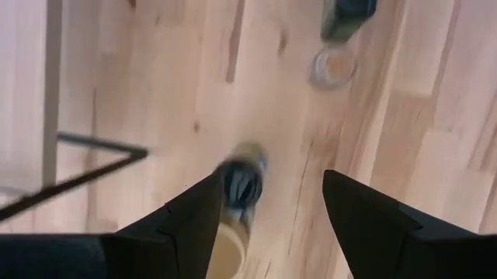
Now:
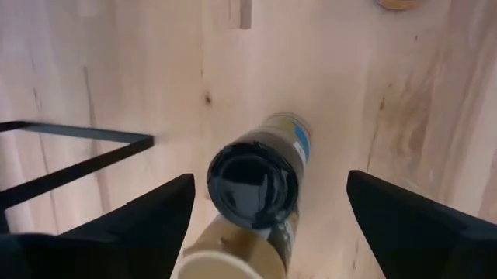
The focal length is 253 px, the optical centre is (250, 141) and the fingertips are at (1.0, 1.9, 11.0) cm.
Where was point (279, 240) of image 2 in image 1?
[247, 223]
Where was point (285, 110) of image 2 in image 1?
[250, 140]
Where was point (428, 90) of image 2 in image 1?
[338, 136]
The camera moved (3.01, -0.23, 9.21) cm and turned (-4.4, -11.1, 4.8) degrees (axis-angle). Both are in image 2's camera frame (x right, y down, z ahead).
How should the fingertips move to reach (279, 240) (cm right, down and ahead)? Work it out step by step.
Match in image 1: (247, 223)
Lens distortion: small
Without the rotation = (247, 223) rotated by (4.4, 11.1, -4.8) degrees = (302, 201)
Disparity in y = 201 - 240 = -39 px
Pixels from centre = 201 - 141 = 60 px
Depth = (focal length * move down - pixels from centre * move ahead) / disparity = (253 * (-0.23) - 60 * 9.21) / (-39) = (-58.19 - 552.6) / (-39) = -610.79 / (-39) = 15.7 cm
Right of the camera = (x - centre x) * depth / focal length = (279 - 250) * 15.7 / 253 = 1.8 cm
Down from the camera = (y - centre y) * depth / focal length = (240 - 141) * 15.7 / 253 = 6.1 cm
Offset = (right, down, depth) - fingertips = (1.8, 6.1, 15.7) - (1.0, 1.9, 11.0) = (0.8, 4.2, 4.7) cm
Between the fingers? no
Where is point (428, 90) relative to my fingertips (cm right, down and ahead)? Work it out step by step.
Match in image 1: (338, 136)
Lens distortion: small, but there's too little parallax to triangulate reliably
Depth: about 17.5 cm
Right of the camera: about 12.5 cm
Down from the camera: about -3.6 cm
Offset = (right, down, depth) - fingertips = (12.5, -3.6, 17.5) - (1.0, 1.9, 11.0) = (11.5, -5.5, 6.5) cm
Between the fingers? no
